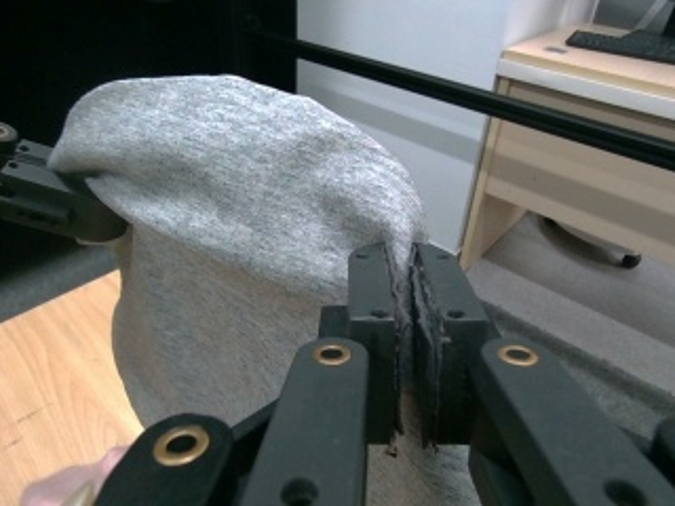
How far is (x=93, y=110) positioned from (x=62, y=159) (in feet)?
0.074

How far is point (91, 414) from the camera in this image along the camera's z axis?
44.8cm

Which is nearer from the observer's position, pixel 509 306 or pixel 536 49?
pixel 536 49

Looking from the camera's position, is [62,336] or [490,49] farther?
[490,49]

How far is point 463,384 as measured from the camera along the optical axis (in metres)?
0.077

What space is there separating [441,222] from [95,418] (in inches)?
48.58

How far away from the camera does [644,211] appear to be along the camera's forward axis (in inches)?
43.40

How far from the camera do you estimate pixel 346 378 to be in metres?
0.064

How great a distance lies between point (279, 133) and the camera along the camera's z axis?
133mm

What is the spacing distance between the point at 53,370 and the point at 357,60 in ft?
2.998

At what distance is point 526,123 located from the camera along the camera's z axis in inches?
34.33

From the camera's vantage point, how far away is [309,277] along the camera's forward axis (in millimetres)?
121

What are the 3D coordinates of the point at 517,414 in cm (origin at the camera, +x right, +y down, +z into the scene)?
(2.3, 2.0, 5.7)

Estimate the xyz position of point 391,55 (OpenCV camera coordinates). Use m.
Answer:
(0.158, -0.574, 1.324)

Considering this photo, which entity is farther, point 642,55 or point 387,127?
point 387,127

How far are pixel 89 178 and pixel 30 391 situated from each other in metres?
0.393

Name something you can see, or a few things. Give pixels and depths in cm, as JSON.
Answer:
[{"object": "grey hat", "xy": [230, 180], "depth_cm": 13.8}, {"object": "wooden desk", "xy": [640, 192], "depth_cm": 109.1}]

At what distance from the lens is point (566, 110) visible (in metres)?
1.088
